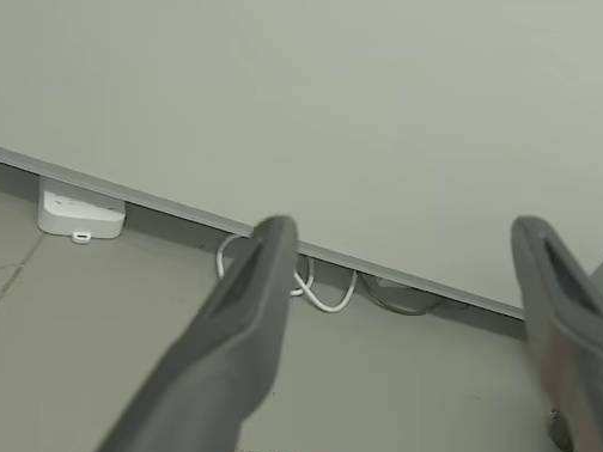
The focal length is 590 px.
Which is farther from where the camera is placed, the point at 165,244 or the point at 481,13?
the point at 165,244

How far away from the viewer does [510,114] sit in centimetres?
66.0

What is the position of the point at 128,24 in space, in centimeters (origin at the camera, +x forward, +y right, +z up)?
(62.7, -17.4, 20.6)

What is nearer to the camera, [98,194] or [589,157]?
[589,157]

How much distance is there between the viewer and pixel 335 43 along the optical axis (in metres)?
0.622

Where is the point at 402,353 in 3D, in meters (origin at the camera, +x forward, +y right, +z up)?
(0.828, 0.143, -0.182)

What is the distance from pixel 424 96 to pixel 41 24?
40.3cm

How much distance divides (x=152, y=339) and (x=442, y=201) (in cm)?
38.3

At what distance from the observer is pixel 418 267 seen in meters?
0.825

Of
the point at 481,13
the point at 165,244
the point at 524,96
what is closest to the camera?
the point at 481,13

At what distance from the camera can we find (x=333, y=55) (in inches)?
24.84

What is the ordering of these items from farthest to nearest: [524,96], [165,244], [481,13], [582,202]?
[165,244], [582,202], [524,96], [481,13]

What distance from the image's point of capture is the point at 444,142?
69.2 centimetres

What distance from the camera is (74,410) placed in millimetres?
621

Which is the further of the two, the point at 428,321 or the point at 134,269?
the point at 428,321

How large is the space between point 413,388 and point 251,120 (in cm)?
41.1

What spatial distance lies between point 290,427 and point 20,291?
32.8cm

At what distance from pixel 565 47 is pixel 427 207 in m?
0.267

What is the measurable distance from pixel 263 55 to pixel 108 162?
23.3cm

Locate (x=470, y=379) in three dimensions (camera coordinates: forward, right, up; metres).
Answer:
(0.840, 0.247, -0.228)

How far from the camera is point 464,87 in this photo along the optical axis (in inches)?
25.29

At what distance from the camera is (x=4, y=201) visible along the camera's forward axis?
78.7 cm

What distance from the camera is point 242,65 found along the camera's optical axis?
64.6 cm
